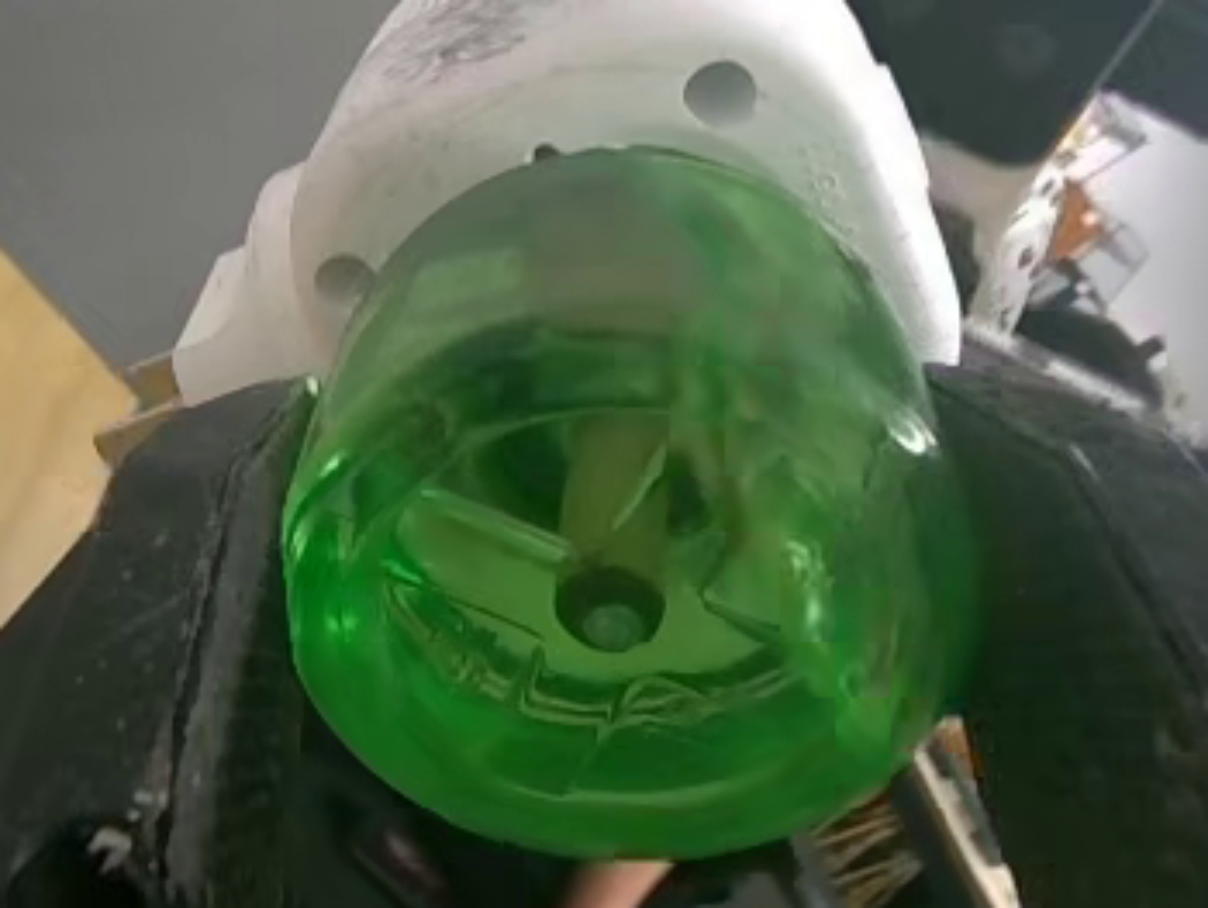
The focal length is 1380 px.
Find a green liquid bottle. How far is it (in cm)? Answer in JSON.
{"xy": [629, 550], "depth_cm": 8.1}
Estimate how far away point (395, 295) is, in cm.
9.5
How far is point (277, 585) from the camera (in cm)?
8.2
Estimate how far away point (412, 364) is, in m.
0.083
